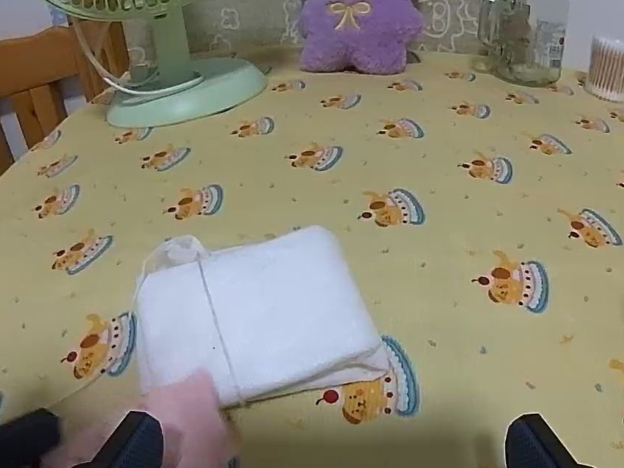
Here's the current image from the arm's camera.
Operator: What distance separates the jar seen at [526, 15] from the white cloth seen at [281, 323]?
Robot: 43.6 centimetres
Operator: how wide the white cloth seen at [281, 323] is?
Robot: 8.5 centimetres
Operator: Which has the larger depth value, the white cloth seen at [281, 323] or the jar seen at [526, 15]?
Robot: the jar
